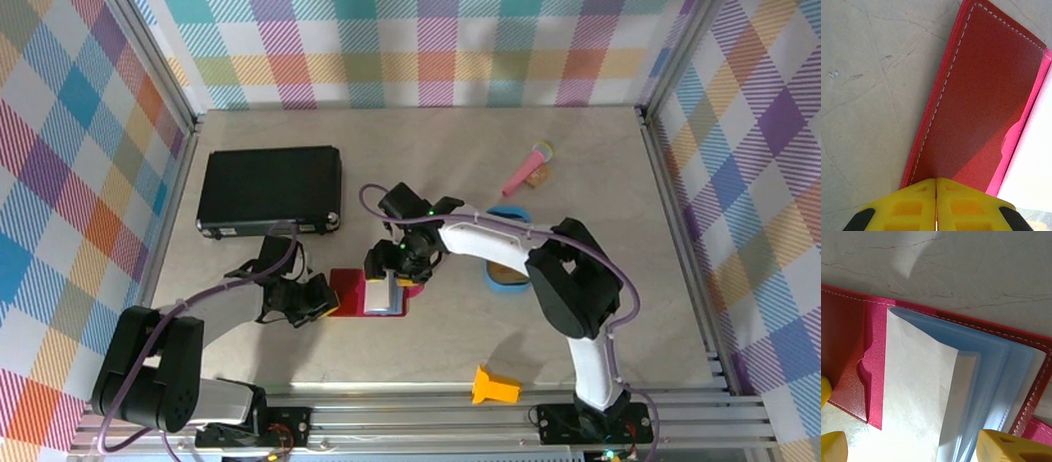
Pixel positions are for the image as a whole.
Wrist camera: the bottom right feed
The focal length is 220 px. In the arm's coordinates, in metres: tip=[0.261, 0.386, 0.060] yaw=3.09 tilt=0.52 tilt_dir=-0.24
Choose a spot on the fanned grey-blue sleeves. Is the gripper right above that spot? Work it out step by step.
Fanned grey-blue sleeves: at (993, 371)
Going straight down, the gripper lands at: (938, 408)
Gap right in the picture ≈ 0.024 m
Gap up in the picture ≈ 0.024 m
Picture right, in the arm's axes = (cos(yaw), sin(yaw)) = (cos(3.09), sin(3.09)) = (-0.999, 0.052)
Picture up, in the arm's axes = (-sin(yaw), cos(yaw)) = (-0.052, -0.999)
Move = gap right × picture right + gap up × picture up = 0.024 × (-0.999, 0.052) + 0.024 × (-0.052, -0.999) = (-0.025, -0.023) m
Target = tip + move = (0.261, 0.386) + (-0.025, -0.023) = (0.236, 0.363) m
Distance to move = √((-0.025)² + (-0.023)²) = 0.034 m
Lined up (within 0.02 m)? 0.034 ≥ 0.02, so no
